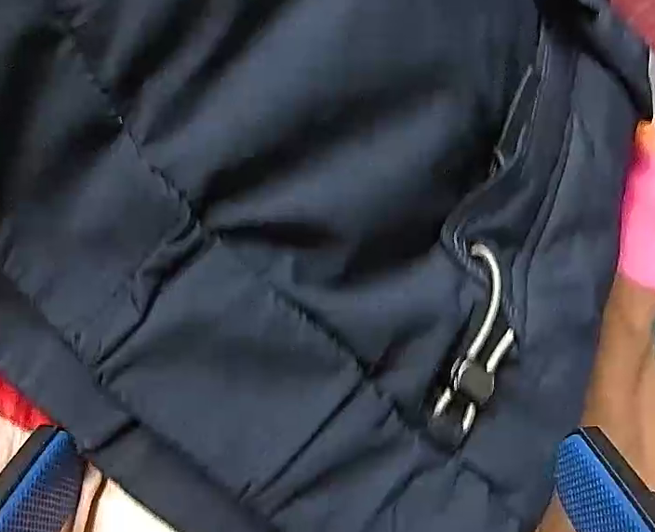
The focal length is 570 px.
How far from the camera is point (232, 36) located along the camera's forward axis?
117mm

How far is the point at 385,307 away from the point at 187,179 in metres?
0.05

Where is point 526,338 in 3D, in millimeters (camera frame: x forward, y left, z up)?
(161, -58, -21)

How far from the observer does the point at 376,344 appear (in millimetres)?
123

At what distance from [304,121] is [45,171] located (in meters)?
0.06

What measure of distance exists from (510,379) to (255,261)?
0.08 meters

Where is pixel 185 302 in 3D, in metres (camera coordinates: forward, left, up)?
(0.105, 0.026, -0.007)

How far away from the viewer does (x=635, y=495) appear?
0.08m

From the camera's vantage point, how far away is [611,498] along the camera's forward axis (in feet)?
0.28

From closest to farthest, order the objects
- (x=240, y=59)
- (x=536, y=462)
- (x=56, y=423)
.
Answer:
(x=56, y=423), (x=240, y=59), (x=536, y=462)

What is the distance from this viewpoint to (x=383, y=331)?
0.12 metres

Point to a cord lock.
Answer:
(469, 380)

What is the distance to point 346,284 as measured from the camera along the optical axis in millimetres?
125

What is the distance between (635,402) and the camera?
25.3 centimetres

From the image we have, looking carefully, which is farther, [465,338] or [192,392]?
[465,338]

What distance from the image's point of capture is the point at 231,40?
0.385ft

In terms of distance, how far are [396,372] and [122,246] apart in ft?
0.21

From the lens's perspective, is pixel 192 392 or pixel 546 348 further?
pixel 546 348
